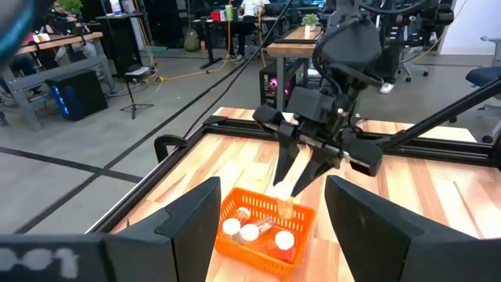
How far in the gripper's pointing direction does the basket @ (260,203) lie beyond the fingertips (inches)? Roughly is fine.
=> ~11 in
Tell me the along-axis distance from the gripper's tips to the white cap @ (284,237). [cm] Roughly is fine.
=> ~19 cm
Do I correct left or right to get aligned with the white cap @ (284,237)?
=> Right
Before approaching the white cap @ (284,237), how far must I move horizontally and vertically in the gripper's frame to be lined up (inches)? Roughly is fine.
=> 1 in right and 8 in down
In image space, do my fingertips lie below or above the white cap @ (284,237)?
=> Above
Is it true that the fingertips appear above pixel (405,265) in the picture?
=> Yes
